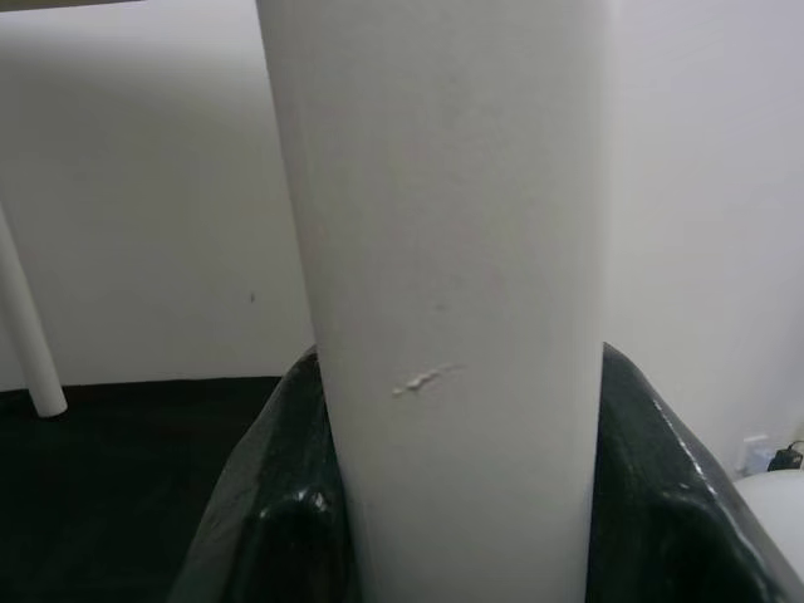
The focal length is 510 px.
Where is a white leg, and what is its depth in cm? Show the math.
Position in the image: (442, 119)
Endpoints: (310, 301), (598, 301)
Span in the image = 598 - 310 = 288 px
Actual span ≈ 3.3 cm
Distance from the camera = focal length · actual span / span in the image = 510 · 3.3 / 288 = 5.8 cm
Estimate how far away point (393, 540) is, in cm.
6.2
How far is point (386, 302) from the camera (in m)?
0.056
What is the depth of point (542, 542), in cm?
6.1
